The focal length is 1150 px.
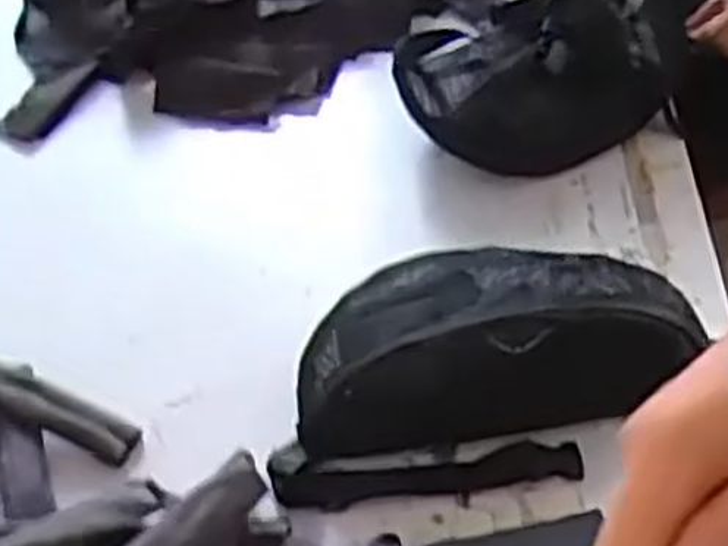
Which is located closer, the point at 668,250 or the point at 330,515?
the point at 330,515

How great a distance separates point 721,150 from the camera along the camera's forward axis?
4.076 feet

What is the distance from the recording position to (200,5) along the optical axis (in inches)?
42.17

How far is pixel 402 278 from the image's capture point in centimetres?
83.4

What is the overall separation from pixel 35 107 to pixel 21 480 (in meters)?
0.440

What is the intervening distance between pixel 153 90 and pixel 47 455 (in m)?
0.410

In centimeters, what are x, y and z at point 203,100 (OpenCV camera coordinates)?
(-15.3, -16.4, 109.2)

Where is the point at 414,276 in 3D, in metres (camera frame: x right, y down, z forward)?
(0.037, 0.003, 0.831)

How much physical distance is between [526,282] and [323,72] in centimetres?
37.9

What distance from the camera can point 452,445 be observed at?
0.786 metres

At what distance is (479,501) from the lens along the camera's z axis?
75.5 centimetres

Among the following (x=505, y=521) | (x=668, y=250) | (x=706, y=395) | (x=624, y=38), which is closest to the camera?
(x=706, y=395)

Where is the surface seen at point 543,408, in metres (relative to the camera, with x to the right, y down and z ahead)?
(0.122, 0.093, 0.782)

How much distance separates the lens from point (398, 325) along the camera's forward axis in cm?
77.7

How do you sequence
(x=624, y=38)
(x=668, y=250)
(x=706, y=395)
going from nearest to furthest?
1. (x=706, y=395)
2. (x=668, y=250)
3. (x=624, y=38)

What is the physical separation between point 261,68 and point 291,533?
0.480 meters

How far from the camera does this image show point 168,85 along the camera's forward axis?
108.3 cm

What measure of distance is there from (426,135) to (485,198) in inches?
2.88

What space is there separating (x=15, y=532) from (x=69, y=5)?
0.622 m

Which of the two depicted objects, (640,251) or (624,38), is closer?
(640,251)

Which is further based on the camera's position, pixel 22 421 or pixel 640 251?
pixel 640 251

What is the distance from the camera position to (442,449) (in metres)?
0.785

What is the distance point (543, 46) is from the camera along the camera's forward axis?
977 millimetres
